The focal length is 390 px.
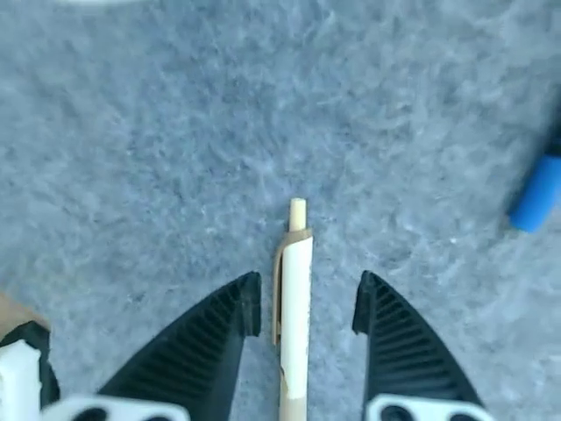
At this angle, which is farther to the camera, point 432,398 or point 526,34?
point 526,34

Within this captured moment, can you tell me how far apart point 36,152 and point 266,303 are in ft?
0.330

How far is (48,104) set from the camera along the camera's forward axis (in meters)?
0.139

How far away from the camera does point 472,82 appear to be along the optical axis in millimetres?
127

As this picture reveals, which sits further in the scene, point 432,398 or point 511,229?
point 511,229

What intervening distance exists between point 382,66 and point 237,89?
0.157ft

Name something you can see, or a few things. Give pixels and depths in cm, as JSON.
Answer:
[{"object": "cream pen", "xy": [296, 289], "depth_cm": 13.7}, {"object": "blue marker cap", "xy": [536, 194], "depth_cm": 12.7}]

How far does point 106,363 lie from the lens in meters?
0.164

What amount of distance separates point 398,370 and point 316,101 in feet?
0.280

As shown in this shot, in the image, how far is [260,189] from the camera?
140 millimetres

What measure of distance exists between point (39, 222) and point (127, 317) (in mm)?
49

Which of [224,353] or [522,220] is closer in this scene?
[224,353]

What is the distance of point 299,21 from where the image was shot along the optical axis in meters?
0.125

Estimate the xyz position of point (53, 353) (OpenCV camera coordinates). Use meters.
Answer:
(-0.099, 0.060, 0.166)

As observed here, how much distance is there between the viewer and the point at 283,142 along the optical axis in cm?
13.5

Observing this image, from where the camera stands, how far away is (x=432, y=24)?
4.85 inches

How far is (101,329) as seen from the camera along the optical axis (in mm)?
160

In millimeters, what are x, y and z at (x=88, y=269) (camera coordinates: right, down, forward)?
(-79, 23, 154)
